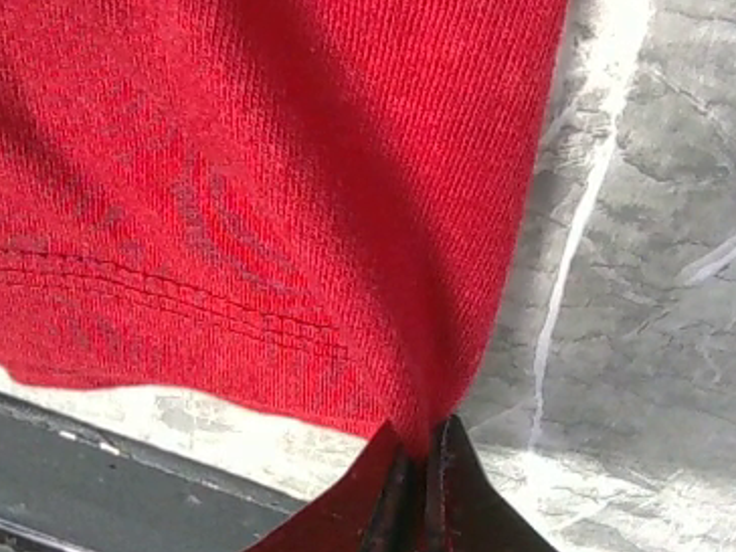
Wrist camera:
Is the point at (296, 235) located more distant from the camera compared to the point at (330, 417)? No.
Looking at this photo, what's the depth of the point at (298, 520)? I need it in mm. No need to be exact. 94 millimetres.
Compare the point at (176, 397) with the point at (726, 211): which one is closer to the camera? The point at (726, 211).
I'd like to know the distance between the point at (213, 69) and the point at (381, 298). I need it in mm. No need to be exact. 39 millimetres.
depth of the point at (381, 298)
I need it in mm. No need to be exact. 117 millimetres.
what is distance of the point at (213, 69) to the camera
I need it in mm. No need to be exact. 100 millimetres.
